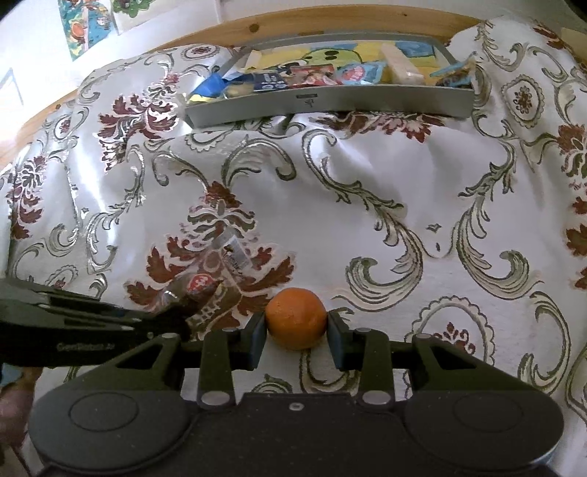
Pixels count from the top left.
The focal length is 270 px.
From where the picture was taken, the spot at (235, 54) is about 403 mm away.
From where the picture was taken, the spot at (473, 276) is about 170 mm away.
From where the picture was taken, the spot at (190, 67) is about 346 mm away.
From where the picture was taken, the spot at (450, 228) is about 204 mm away.
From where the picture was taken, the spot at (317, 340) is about 137 mm away.
